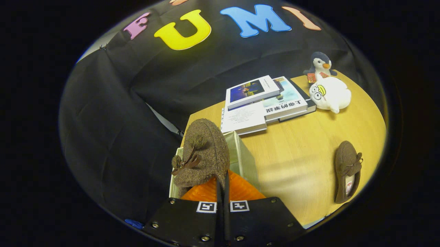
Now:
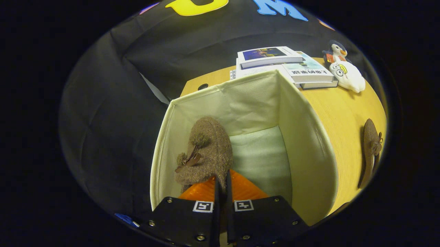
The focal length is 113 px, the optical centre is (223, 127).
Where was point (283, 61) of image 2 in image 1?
[261, 98]
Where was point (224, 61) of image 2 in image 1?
[219, 95]
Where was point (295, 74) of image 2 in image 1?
[268, 112]
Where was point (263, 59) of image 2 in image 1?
[244, 99]
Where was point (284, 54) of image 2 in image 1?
[262, 89]
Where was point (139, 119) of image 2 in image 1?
[152, 147]
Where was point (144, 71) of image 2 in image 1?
[152, 103]
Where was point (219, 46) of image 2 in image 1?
[212, 81]
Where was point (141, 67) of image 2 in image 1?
[149, 100]
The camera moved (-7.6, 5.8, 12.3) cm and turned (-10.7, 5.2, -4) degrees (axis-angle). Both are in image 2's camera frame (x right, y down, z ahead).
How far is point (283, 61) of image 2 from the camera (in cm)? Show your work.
Match in image 1: (261, 98)
Lens distortion: too large to triangulate
Depth ~ 28.2 cm
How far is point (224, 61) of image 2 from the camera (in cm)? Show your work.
Match in image 1: (219, 95)
Lens distortion: too large to triangulate
Depth ~ 56.5 cm
